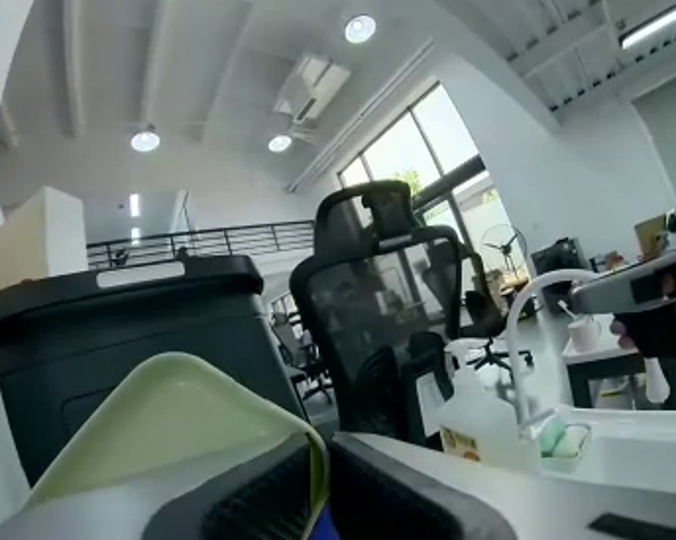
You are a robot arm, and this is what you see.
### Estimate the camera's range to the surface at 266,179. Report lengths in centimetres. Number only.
681.4

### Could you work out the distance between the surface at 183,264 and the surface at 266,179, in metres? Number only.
6.892

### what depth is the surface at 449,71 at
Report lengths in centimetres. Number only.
482.0

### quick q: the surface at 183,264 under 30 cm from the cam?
No.

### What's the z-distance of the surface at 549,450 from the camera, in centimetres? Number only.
43.3

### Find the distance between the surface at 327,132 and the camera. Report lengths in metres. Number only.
6.397

